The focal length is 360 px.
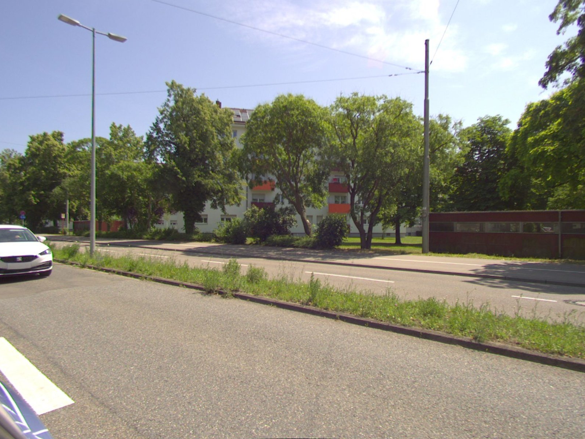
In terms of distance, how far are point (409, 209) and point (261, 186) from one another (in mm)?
21246

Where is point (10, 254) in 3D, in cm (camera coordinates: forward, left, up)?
(1042, 793, -96)

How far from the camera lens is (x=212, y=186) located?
32087 mm

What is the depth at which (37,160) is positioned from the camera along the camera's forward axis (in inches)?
2410

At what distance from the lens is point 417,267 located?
1118cm

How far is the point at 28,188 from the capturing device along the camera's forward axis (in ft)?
196

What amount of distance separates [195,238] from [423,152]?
1783 centimetres

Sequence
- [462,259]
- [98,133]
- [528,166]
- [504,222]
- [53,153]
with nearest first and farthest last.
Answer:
[462,259] < [504,222] < [528,166] < [98,133] < [53,153]

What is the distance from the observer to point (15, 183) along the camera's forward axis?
232ft

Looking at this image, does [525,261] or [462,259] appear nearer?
[525,261]

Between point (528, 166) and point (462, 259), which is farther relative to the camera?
point (528, 166)

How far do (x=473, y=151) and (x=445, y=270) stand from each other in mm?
21273

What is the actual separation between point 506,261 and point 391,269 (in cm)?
453

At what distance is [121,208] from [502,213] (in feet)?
129

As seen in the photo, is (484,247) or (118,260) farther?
(484,247)

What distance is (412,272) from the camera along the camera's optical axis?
9989 mm

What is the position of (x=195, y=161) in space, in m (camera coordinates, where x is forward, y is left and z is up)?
(31.16, 8.20, 4.75)

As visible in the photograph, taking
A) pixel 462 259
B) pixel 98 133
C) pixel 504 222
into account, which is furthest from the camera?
pixel 98 133

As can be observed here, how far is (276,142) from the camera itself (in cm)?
2443

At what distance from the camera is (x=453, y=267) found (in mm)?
11282

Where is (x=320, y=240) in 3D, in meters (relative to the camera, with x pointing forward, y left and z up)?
(21.75, -1.67, -1.22)

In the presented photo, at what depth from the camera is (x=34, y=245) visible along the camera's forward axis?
35.9ft

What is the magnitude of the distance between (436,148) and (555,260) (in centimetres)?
968
